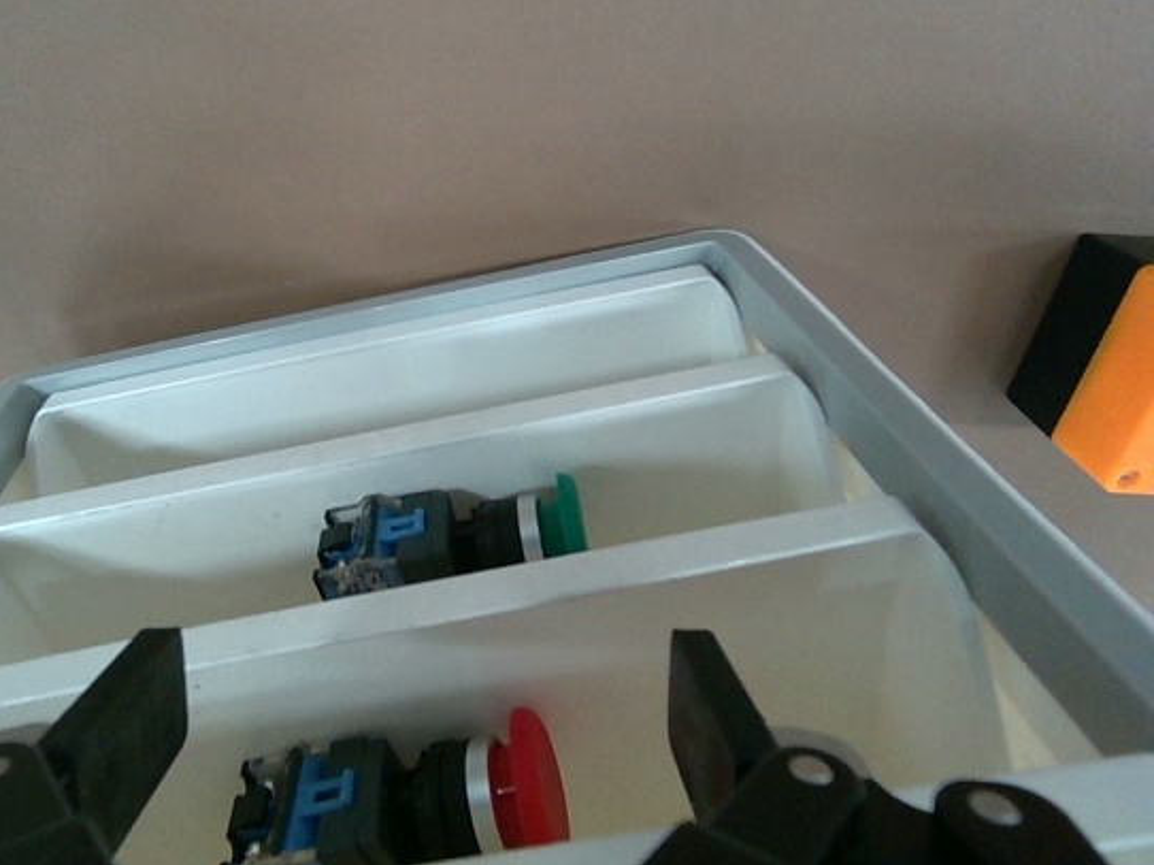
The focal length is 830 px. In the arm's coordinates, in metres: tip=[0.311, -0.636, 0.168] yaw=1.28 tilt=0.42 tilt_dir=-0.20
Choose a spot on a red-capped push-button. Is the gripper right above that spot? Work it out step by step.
Red-capped push-button: at (409, 797)
Where the gripper would land: (428, 589)
Offset right in the image ≈ -0.006 m
Offset up in the image ≈ -0.048 m
Image right, in the arm's axes = (cos(yaw), sin(yaw)) = (cos(1.28), sin(1.28)) = (0.287, 0.958)
Image up, in the arm's axes = (-sin(yaw), cos(yaw)) = (-0.958, 0.287)
Move = offset right · image right + offset up · image up = -0.006 · (0.287, 0.958) + (-0.048) · (-0.958, 0.287) = (0.044, -0.020) m
New position = tip + move = (0.311, -0.636) + (0.044, -0.020) = (0.355, -0.656) m
Distance to move = √(0.044² + (-0.020)²) = 0.048 m
Lined up (within 0.02 m)? 0.048 ≥ 0.02, so no
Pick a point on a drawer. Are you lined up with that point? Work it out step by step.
Drawer: at (431, 399)
Where the gripper would land: (428, 589)
Offset right in the image ≈ -0.001 m
Offset up in the image ≈ -0.028 m, ignoring height (the point only appears above the landing spot because of the viewpoint)
Image right, in the arm's axes = (cos(yaw), sin(yaw)) = (cos(1.28), sin(1.28)) = (0.287, 0.958)
Image up, in the arm's axes = (-sin(yaw), cos(yaw)) = (-0.958, 0.287)
Move = offset right · image right + offset up · image up = -0.001 · (0.287, 0.958) + (-0.028) · (-0.958, 0.287) = (0.027, -0.009) m
New position = tip + move = (0.311, -0.636) + (0.027, -0.009) = (0.338, -0.645) m
Distance to move = √(0.027² + (-0.009)²) = 0.028 m
Lined up (within 0.02 m)? 0.028 ≥ 0.02, so no
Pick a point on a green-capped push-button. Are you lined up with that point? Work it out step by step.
Green-capped push-button: at (452, 531)
Where the gripper would land: (428, 589)
Offset right in the image ≈ 0.006 m
Offset up in the image ≈ -0.025 m, ignoring height (the point only appears above the landing spot because of the viewpoint)
Image right, in the arm's axes = (cos(yaw), sin(yaw)) = (cos(1.28), sin(1.28)) = (0.287, 0.958)
Image up, in the arm's axes = (-sin(yaw), cos(yaw)) = (-0.958, 0.287)
Move = offset right · image right + offset up · image up = 0.006 · (0.287, 0.958) + (-0.025) · (-0.958, 0.287) = (0.026, -0.001) m
New position = tip + move = (0.311, -0.636) + (0.026, -0.001) = (0.337, -0.637) m
Distance to move = √(0.026² + (-0.001)²) = 0.026 m
Lined up (within 0.02 m)? 0.026 ≥ 0.02, so no
